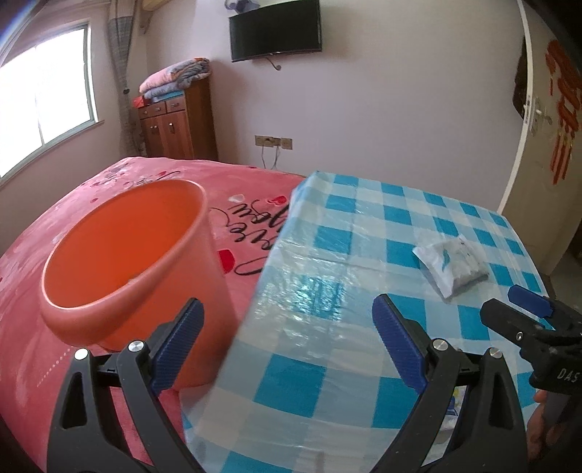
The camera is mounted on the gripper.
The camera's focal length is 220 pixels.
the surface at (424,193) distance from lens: 469 mm
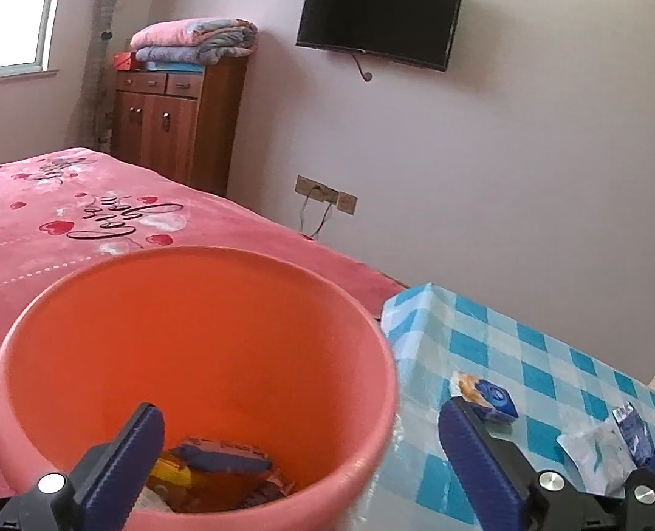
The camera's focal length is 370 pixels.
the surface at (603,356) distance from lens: 1305 mm
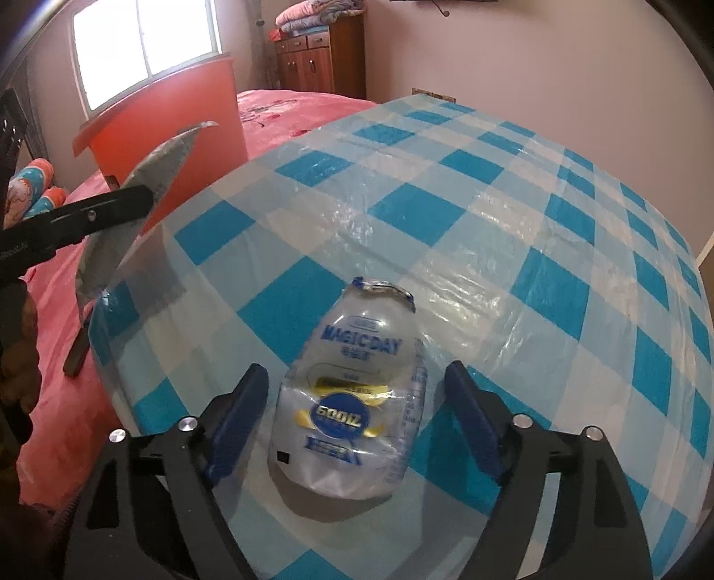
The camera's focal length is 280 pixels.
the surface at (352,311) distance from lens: 106 mm
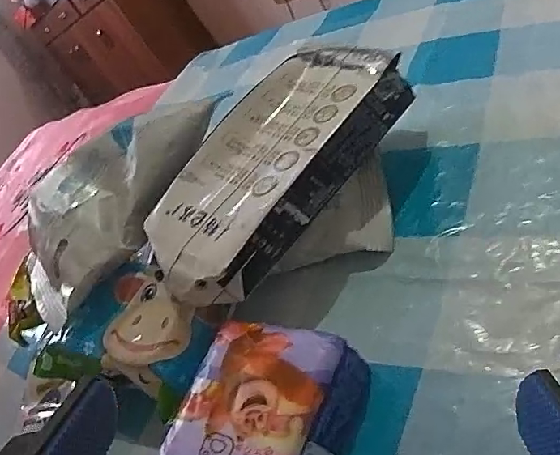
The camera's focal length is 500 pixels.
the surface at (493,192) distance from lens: 189 mm
